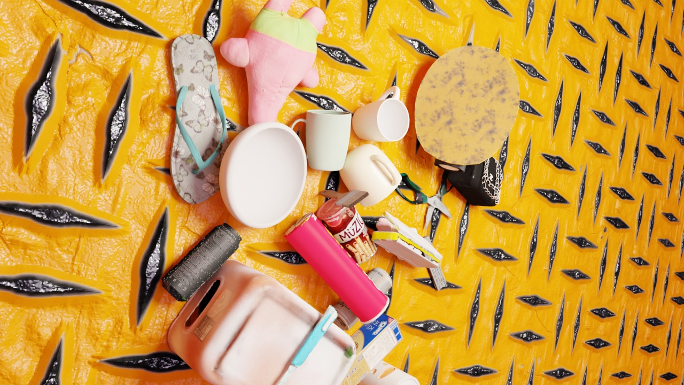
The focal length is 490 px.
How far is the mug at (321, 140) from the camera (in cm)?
89.6
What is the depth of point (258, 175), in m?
0.785
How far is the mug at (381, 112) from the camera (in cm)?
96.4
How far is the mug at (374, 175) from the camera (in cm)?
93.5
